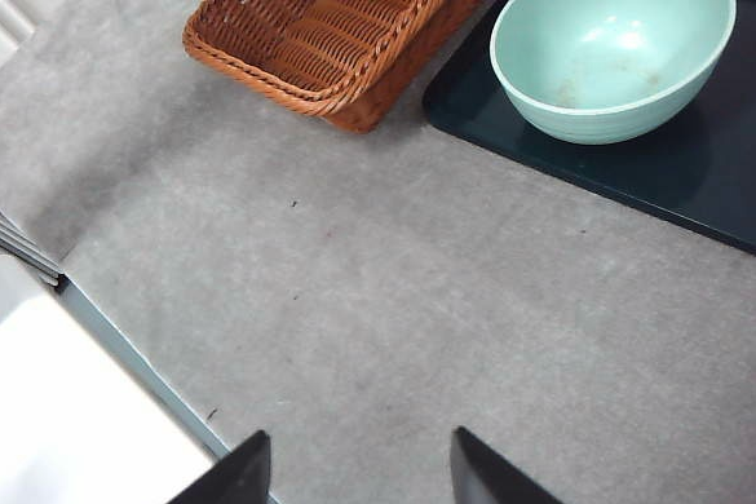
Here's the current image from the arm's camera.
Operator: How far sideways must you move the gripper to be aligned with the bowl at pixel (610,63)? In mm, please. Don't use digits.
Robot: Right: one hundred fifty-seven millimetres.
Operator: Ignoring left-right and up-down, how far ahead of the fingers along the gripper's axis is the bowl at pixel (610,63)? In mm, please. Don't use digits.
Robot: Two hundred ninety millimetres.
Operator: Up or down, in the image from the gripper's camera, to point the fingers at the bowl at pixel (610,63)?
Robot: Up.
